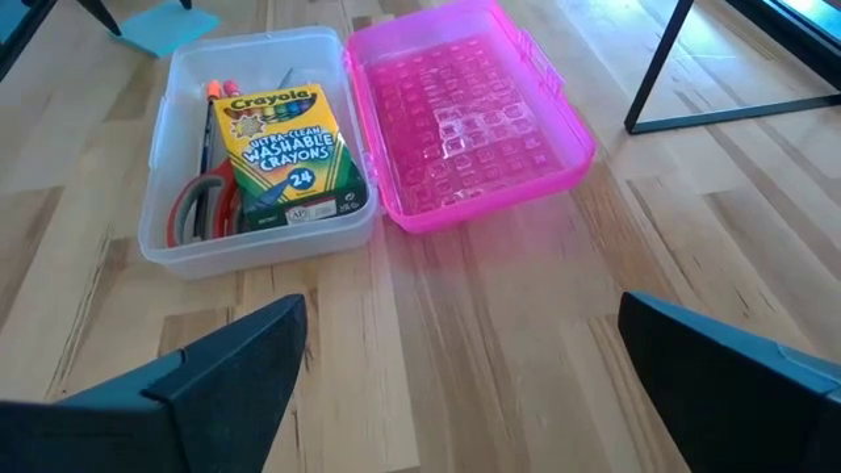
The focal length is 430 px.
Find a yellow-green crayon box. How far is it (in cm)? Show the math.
Position in the image: (298, 178)
Edge pixels: (235, 172), (341, 136)
Span in the image = sqrt((341 - 235)**2 + (172 - 136)**2) = 112 px
Physical span ~ 6.7 cm
Depth = focal length * physical span / span in the image = 430 * 6.7 / 112 = 25.7 cm
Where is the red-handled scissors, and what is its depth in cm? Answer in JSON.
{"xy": [226, 217], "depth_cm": 26.6}
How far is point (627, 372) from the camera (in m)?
0.226
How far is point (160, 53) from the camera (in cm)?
39.9
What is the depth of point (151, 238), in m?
0.246
